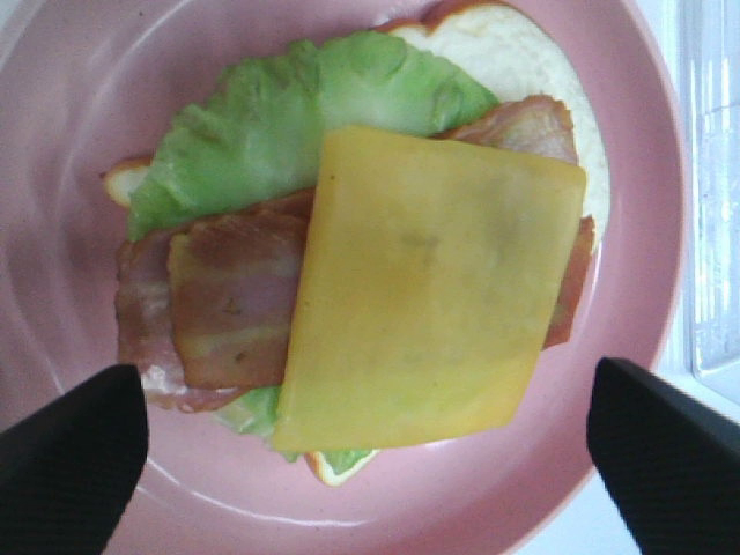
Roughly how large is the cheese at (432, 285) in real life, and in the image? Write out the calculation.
Physical size ≈ 8.5 cm
Endpoints: (404, 444), (458, 143)
Size in the image = √((458 − 404)² + (444 − 143)²) = 306 px
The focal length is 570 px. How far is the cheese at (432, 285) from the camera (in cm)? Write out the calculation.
Distance from the camera = focal length × physical size ÷ size in the image = 570 × 8.5 ÷ 306 = 15.8 cm
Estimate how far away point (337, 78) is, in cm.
14.2
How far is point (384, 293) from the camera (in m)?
0.148
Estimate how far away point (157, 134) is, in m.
0.149
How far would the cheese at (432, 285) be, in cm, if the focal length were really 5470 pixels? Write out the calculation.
Distance from the camera = focal length × physical size ÷ size in the image = 5470 × 8.5 ÷ 306 = 151.9 cm
